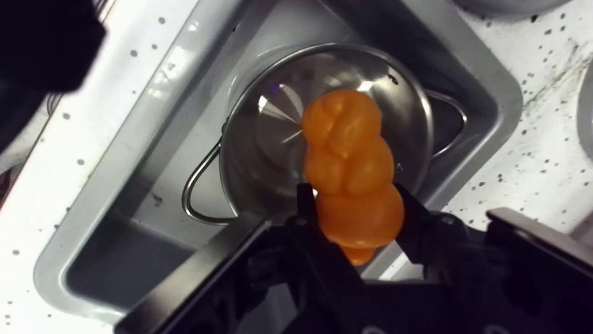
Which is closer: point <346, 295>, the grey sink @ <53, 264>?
Point <346, 295>.
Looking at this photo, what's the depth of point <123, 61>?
15.0 cm.
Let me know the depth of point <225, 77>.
19.2 cm.
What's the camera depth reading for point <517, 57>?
18.8 cm.
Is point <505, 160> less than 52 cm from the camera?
Yes.
